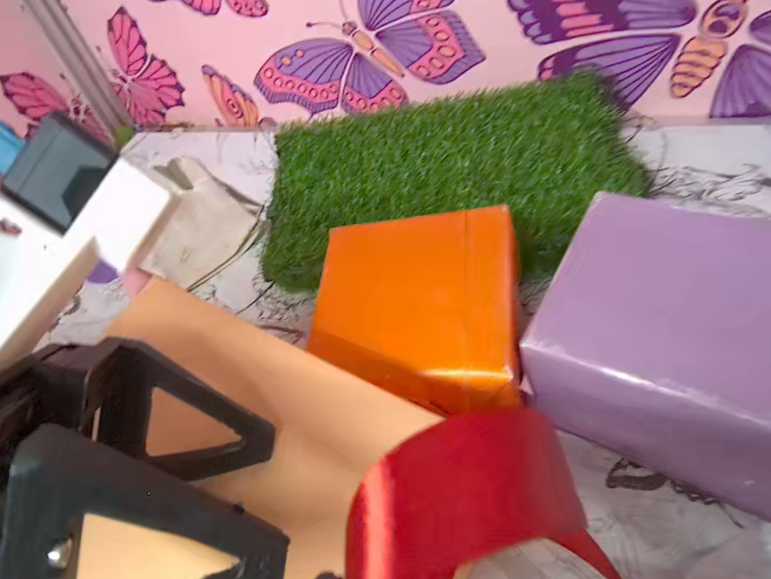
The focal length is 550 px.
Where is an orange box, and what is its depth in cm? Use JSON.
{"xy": [418, 302], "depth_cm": 35.9}
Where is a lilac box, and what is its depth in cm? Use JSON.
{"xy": [675, 347], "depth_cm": 28.6}
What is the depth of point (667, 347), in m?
0.287
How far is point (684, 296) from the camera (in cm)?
30.3
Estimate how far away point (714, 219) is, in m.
0.328
